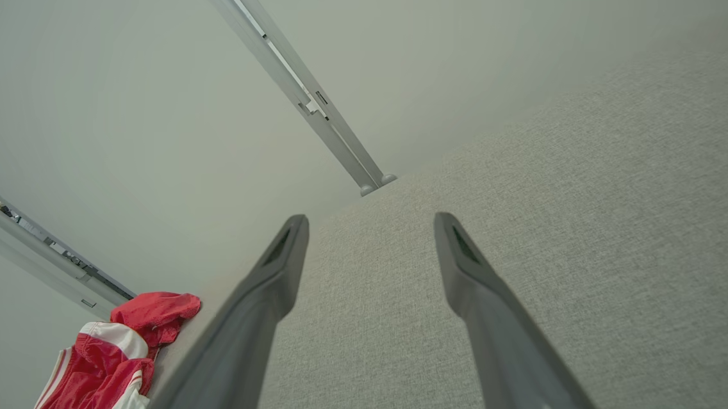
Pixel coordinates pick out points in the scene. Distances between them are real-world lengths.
Prompt: How distant is pixel (x=157, y=188) from pixel (x=394, y=43)?
Response: Straight line: 76.2cm.

Prompt: Along the viewing direction, how far away is pixel (x=394, y=43)?
Response: Somewhere near 64.4cm.

Prompt: Report the depth value at pixel (x=379, y=0).
Response: The depth is 60.2cm.

Prompt: Quick one: depth of pixel (x=226, y=367)?
Response: It's 6.2cm away.

Prompt: Which sits further from the lens, pixel (x=157, y=188) or pixel (x=207, y=294)?
Response: Pixel (x=157, y=188) is farther.

Prompt: distance pixel (x=379, y=0) and pixel (x=226, y=367)
Response: ~69.1cm

Prompt: Report the point-to-point distance between pixel (x=429, y=25) and pixel (x=404, y=226).
Response: I get 46.7cm.

